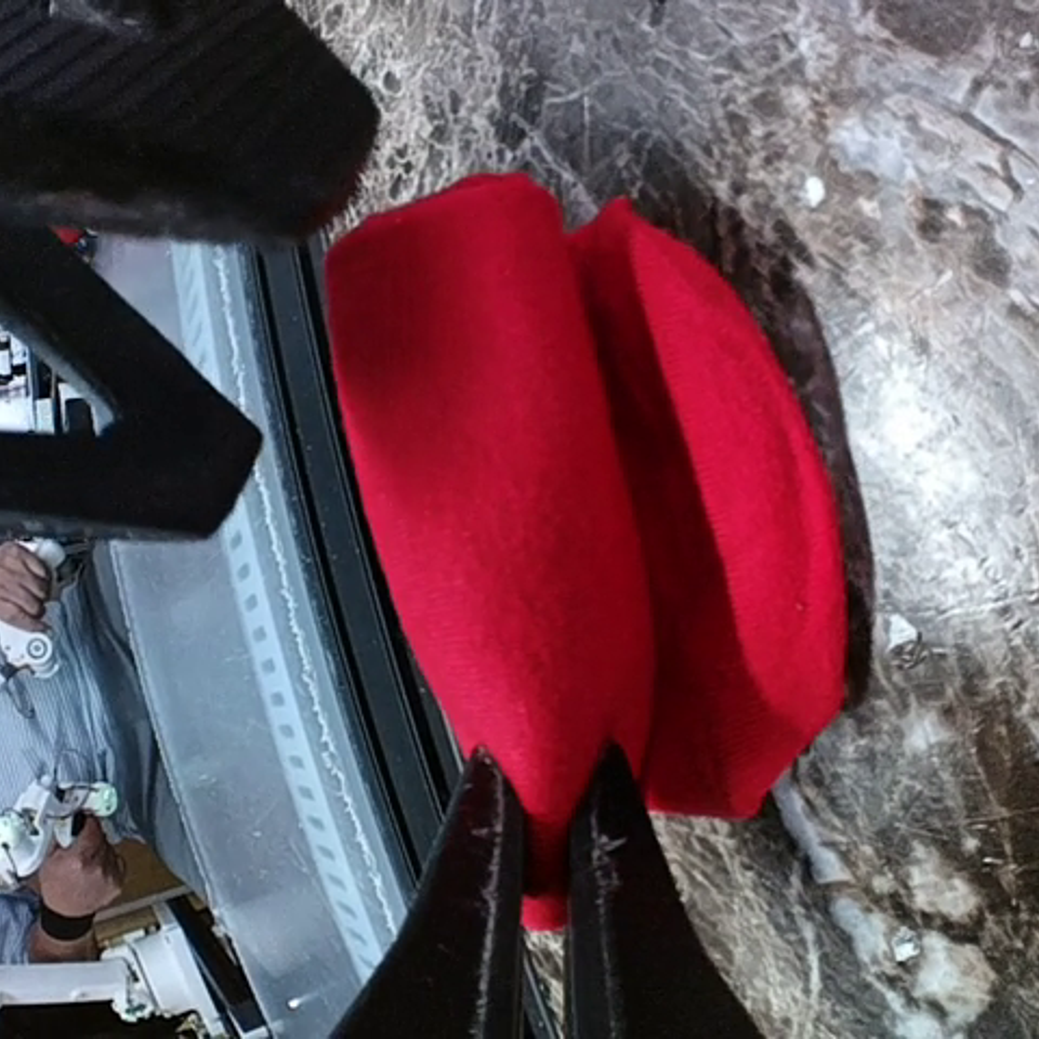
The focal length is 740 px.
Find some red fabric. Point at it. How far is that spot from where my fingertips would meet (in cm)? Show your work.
Where the fingertips would meet: pixel (551, 786), depth ≈ 8.1 cm
Red fabric: pixel (598, 492), depth ≈ 7.7 cm
Forward = object depth - fingertip depth = 7.7 - 8.1 = -0.4 cm
Right of the fingertips ≈ 0.5 cm
Down from the fingertips ≈ -3.3 cm
Distance = √(forward² + right² + down²) = √((-0.4)² + 0.5² + (-3.3)²) = 3.4 cm
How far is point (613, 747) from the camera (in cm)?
7.4
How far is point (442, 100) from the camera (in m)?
0.116
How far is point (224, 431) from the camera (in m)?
0.074
